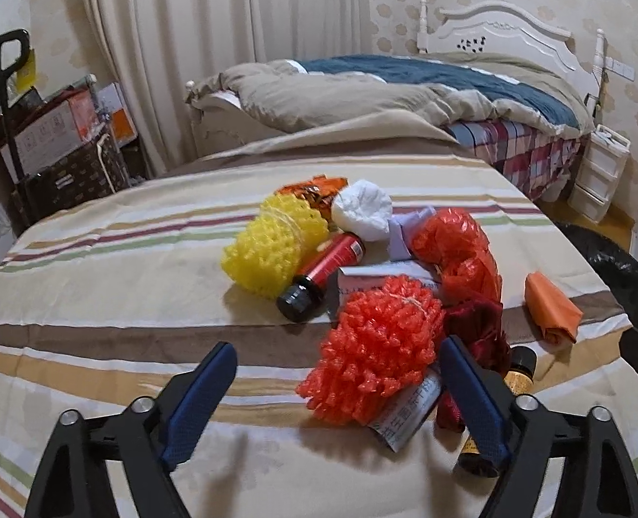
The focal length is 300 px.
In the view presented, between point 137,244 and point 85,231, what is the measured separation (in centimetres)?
12.4

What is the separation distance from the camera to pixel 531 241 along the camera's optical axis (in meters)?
0.214

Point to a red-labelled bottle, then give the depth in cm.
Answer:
[323, 273], 17.9 cm

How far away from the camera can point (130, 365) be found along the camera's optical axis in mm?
156

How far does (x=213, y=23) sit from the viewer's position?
4.303 ft

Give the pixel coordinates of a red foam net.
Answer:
(376, 351)

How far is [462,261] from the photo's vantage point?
0.509 ft

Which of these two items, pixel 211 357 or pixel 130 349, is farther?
pixel 130 349

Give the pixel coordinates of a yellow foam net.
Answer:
(270,244)

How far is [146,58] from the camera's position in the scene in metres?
1.216

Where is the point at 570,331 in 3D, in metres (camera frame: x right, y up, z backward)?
(0.149, -0.043, -0.125)

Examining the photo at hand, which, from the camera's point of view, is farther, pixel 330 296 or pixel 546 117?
pixel 546 117

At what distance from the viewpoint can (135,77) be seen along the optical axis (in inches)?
49.10

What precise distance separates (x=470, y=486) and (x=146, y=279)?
26.1 cm

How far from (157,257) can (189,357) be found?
0.386 feet

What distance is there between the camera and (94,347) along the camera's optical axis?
0.166 metres

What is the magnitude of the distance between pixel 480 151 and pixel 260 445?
0.673m

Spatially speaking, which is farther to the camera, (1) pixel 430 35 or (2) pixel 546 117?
(1) pixel 430 35

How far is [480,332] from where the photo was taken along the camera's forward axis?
4.68 inches

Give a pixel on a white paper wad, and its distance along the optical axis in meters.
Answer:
(364, 210), 0.208 meters

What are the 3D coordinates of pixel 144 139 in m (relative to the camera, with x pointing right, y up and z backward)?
(-1.066, 0.722, -1.466)
